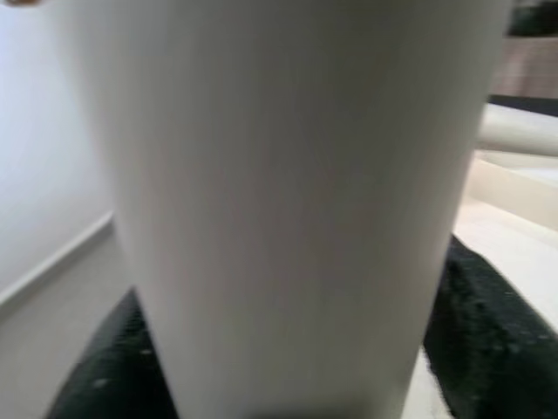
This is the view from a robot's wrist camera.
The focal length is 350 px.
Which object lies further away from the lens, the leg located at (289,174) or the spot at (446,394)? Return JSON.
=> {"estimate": "spot at (446,394)"}
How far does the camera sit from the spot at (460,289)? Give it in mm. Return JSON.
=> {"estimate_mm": 65}
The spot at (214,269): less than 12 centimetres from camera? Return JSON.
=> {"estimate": true}
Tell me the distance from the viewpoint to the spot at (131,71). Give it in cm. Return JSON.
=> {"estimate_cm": 4.0}
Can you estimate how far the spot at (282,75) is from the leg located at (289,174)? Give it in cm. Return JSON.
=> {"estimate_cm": 1.2}
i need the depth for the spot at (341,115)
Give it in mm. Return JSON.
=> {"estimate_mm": 42}
